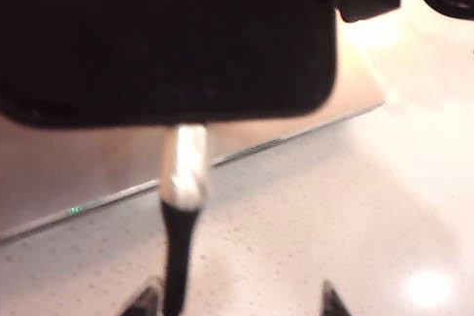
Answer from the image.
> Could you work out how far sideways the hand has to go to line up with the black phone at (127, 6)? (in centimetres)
2.2 centimetres to the left
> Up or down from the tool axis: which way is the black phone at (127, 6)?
up
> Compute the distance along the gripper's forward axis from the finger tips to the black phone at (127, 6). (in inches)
about 1.0 inches
